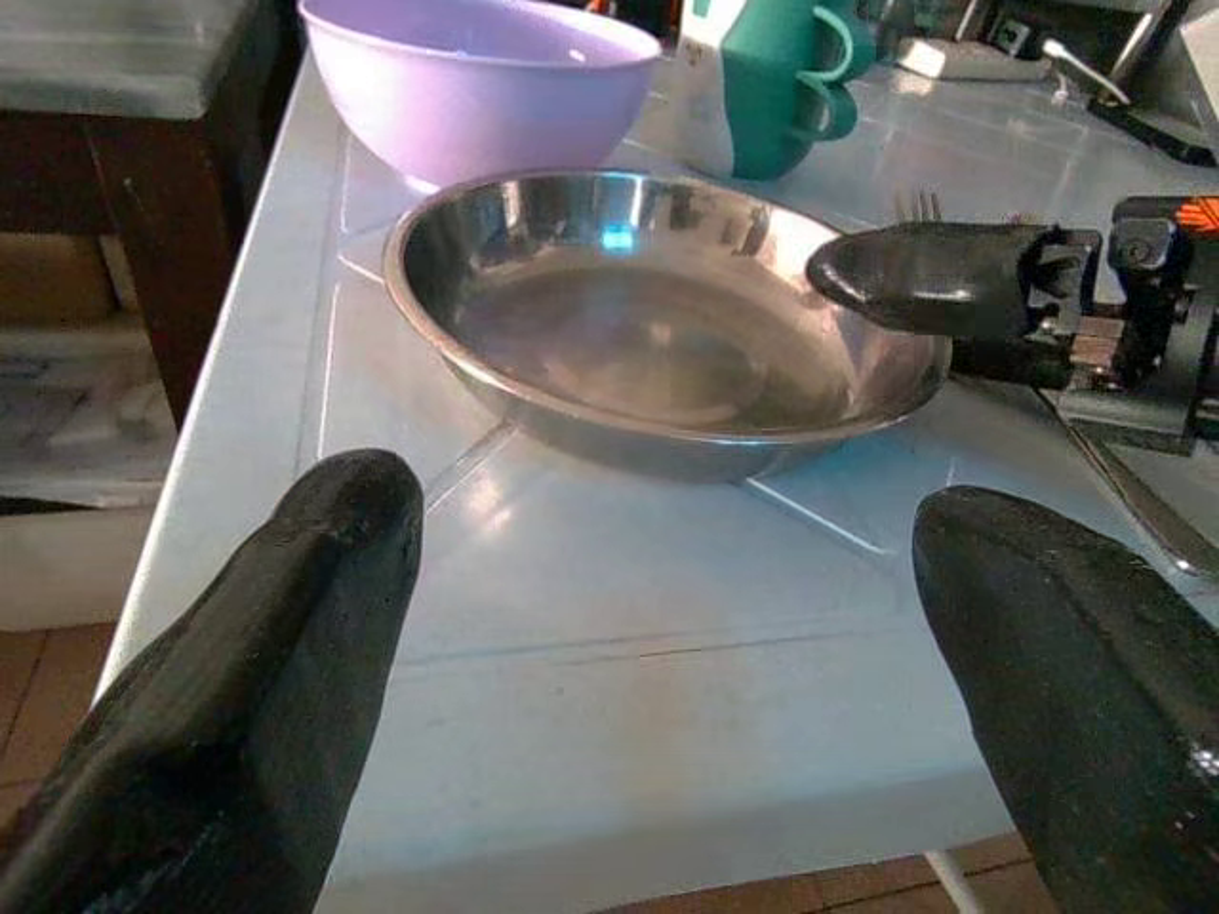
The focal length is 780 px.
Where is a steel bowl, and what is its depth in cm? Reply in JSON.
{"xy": [633, 315], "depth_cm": 25.5}
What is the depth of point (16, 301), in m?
0.89
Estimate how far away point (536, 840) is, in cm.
11.9
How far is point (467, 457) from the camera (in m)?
0.19
